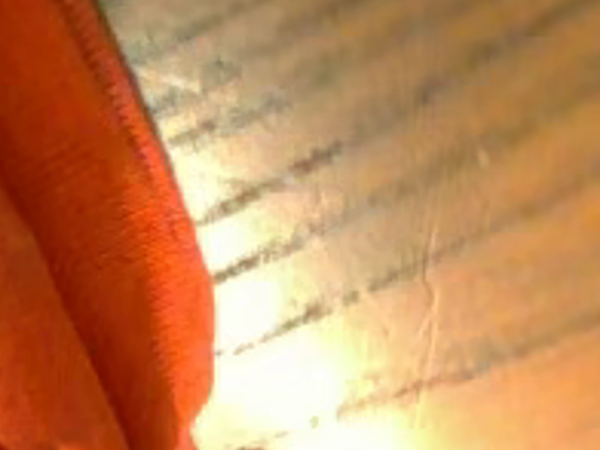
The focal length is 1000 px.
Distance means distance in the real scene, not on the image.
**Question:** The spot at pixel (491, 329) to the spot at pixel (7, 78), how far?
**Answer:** 54 mm

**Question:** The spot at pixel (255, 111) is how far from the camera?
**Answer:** 77 mm

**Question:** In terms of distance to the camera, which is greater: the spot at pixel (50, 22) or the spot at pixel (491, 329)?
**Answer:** The spot at pixel (491, 329)

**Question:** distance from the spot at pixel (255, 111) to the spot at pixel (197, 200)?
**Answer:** 9 mm

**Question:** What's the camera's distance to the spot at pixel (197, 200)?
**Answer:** 80 mm

